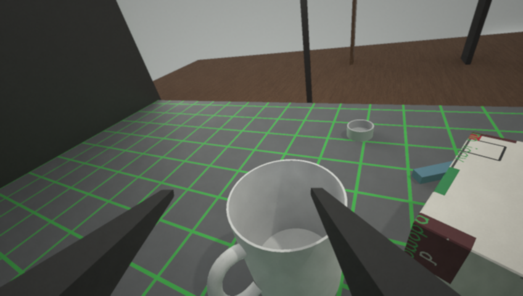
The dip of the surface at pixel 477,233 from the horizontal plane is 0°.
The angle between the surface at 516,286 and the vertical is 0°.
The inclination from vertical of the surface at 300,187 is 1°.
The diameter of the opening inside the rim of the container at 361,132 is 4 centimeters.
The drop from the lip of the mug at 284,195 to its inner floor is 9 centimeters.
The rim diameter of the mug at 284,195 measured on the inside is 8 centimeters.
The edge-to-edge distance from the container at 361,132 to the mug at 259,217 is 18 centimeters.
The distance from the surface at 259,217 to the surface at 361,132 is 22 centimeters.
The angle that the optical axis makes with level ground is 34°.
